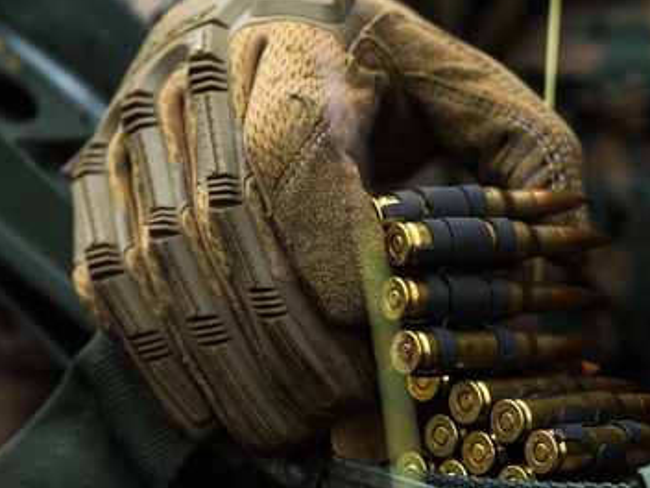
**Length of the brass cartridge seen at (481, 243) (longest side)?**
0.072 m.

